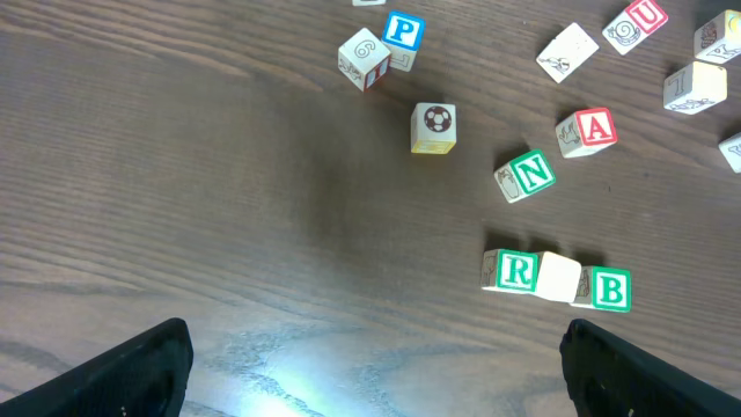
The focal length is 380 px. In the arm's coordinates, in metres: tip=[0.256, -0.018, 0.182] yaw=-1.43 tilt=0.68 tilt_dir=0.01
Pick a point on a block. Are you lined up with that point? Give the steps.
Block: pixel (570, 50)
Where the gripper would land if it went straight down: (344, 307)
Error right in the image ≈ 0.179 m
Error up in the image ≈ 0.206 m
Image right, in the arm's axes = (cos(yaw), sin(yaw)) = (cos(-1.43), sin(-1.43)) = (0.140, -0.990)
Image up, in the arm's axes = (-sin(yaw), cos(yaw)) = (0.990, 0.140)
Move = error right × image right + error up × image up = 0.179 × (0.140, -0.990) + 0.206 × (0.990, 0.140) = (0.229, -0.148) m
New position = tip + move = (0.256, -0.018) + (0.229, -0.148) = (0.485, -0.166) m
Distance to move = √(0.229² + (-0.148)²) = 0.273 m
Lined up (within 0.02 m)? 0.273 ≥ 0.02, so no
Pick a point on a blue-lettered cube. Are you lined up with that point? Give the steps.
Blue-lettered cube: pixel (405, 27)
Where the gripper would land if it went straight down: (344, 307)
Error right in the image ≈ 0.042 m
Error up in the image ≈ 0.215 m
Image right, in the arm's axes = (cos(yaw), sin(yaw)) = (cos(-1.43), sin(-1.43)) = (0.140, -0.990)
Image up, in the arm's axes = (-sin(yaw), cos(yaw)) = (0.990, 0.140)
Move = error right × image right + error up × image up = 0.042 × (0.140, -0.990) + 0.215 × (0.990, 0.140) = (0.219, -0.011) m
New position = tip + move = (0.256, -0.018) + (0.219, -0.011) = (0.475, -0.029) m
Distance to move = √(0.219² + (-0.011)²) = 0.219 m
Lined up (within 0.02 m)? 0.219 ≥ 0.02, so no
